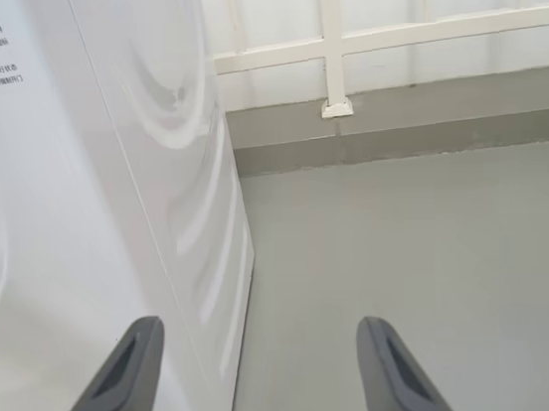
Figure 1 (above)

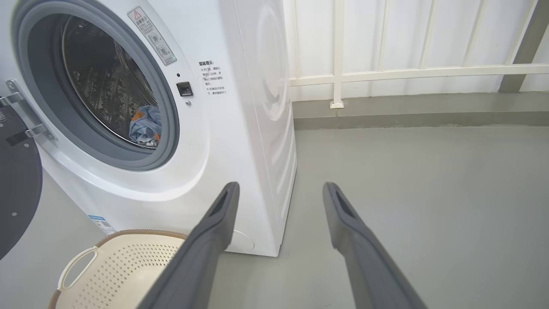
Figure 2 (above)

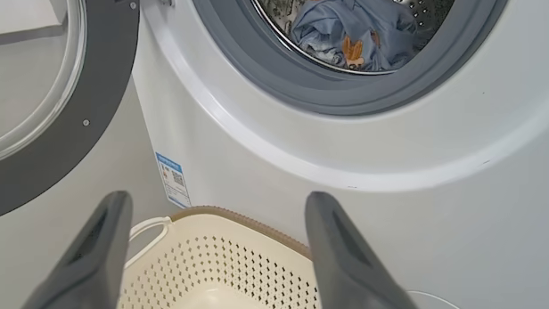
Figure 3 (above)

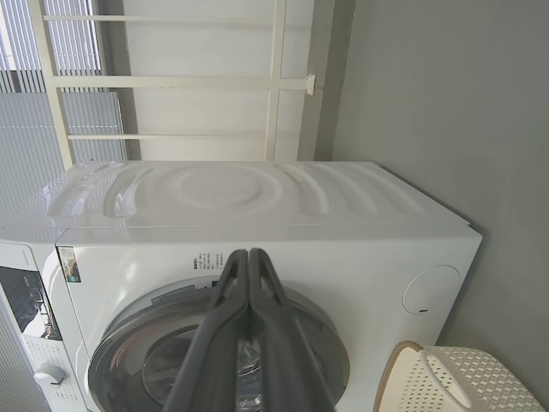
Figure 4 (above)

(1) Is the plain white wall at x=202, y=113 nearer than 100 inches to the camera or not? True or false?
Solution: true
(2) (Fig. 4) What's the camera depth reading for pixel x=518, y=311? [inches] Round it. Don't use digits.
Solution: twenty inches
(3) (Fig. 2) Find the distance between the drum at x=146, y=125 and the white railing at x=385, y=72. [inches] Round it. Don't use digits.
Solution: thirty-nine inches
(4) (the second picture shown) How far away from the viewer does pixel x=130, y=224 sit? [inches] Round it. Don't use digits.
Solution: twenty-two inches
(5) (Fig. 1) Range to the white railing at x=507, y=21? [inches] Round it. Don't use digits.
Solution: forty inches
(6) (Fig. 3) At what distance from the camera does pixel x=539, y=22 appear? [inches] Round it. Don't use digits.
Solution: twelve inches
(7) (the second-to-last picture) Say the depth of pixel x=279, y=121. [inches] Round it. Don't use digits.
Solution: twenty inches
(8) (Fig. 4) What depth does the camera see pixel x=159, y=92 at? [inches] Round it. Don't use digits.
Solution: forty-three inches
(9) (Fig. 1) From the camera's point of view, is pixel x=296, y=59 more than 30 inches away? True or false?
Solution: true
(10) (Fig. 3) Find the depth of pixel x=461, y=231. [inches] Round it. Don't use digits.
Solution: sixteen inches
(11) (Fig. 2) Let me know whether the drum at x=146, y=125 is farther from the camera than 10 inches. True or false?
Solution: true
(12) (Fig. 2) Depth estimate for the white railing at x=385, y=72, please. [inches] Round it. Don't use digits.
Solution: thirty-seven inches
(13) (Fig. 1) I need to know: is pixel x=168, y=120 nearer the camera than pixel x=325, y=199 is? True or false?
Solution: true
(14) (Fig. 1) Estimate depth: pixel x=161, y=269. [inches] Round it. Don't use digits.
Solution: fifteen inches
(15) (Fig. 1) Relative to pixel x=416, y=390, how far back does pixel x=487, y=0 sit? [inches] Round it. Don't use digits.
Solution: thirty-seven inches
